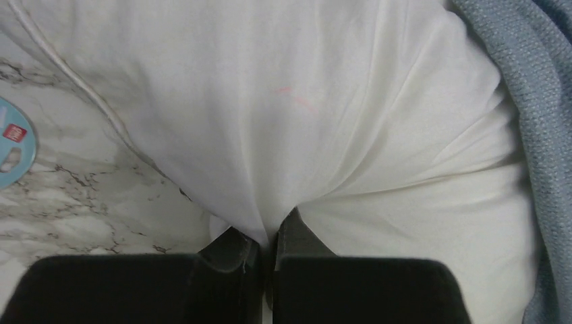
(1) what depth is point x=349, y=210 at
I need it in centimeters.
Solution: Its depth is about 13.3 cm.
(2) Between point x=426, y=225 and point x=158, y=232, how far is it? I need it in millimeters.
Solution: roughly 251 mm
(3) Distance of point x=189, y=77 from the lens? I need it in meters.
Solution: About 0.107 m from the camera.
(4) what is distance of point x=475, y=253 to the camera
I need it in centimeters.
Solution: Looks like 14.2 cm.
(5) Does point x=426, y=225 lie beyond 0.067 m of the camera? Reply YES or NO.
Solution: YES.
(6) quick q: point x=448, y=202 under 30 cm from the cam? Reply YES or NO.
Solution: YES.
